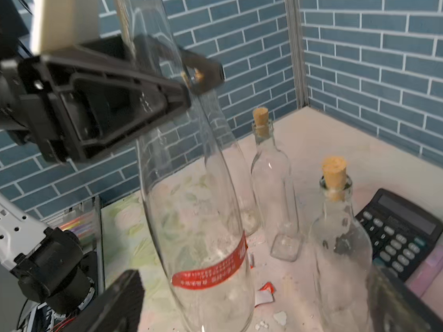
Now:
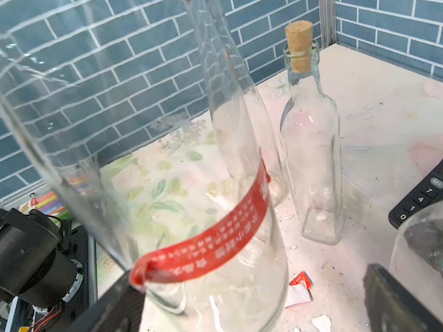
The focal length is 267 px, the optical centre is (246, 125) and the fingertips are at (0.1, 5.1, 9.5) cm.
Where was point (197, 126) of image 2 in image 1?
[192, 169]
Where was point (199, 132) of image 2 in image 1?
[194, 175]
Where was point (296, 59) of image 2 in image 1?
[259, 130]
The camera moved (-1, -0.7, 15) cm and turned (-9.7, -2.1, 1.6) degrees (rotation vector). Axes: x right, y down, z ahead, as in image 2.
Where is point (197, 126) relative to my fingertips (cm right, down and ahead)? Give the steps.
Match in image 1: (192, 169)
Lens distortion: small
Without the rotation = (192, 169) rotated by (9.7, 2.1, -1.6) degrees = (203, 125)
Disparity in x = 203 - 197 = 6 px, too small to triangulate
Depth ≈ 9.0 cm
Right of the camera = (x - centre x) * depth / focal length = (197 - 246) * 9.0 / 267 = -1.7 cm
Down from the camera = (y - centre y) * depth / focal length = (126 - 125) * 9.0 / 267 = 0.0 cm
From the fingertips = (right, down, depth) - fingertips = (-1.7, 0.0, 9.0) - (0.1, 5.1, 9.5) = (-1.8, -5.1, -0.5) cm
Between the fingers? no
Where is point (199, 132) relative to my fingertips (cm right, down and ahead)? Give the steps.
Match in image 1: (194, 175)
Lens distortion: small
Without the rotation = (194, 175) rotated by (9.7, 2.1, -1.6) degrees = (206, 130)
Disparity in x = 206 - 199 = 7 px, too small to triangulate
Depth ≈ 9.1 cm
Right of the camera = (x - centre x) * depth / focal length = (199 - 246) * 9.1 / 267 = -1.6 cm
Down from the camera = (y - centre y) * depth / focal length = (132 - 125) * 9.1 / 267 = 0.2 cm
From the fingertips = (right, down, depth) - fingertips = (-1.6, 0.2, 9.1) - (0.1, 5.1, 9.5) = (-1.7, -4.9, -0.4) cm
Between the fingers? no
